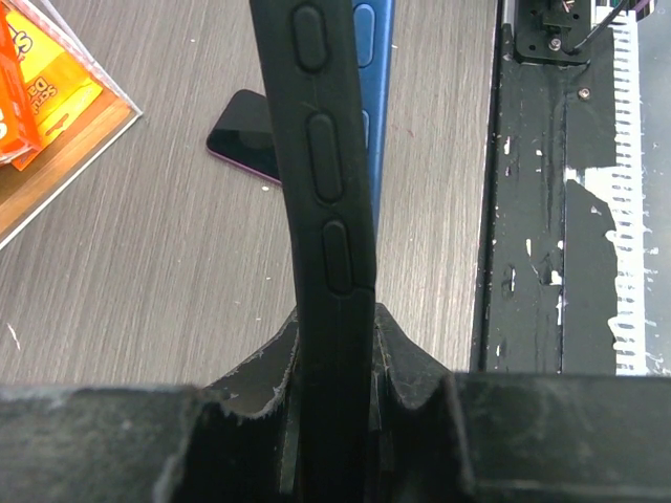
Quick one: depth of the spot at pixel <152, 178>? 411 millimeters
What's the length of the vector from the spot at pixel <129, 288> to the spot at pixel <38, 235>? 99 millimeters
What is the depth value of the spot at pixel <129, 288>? 387 millimeters
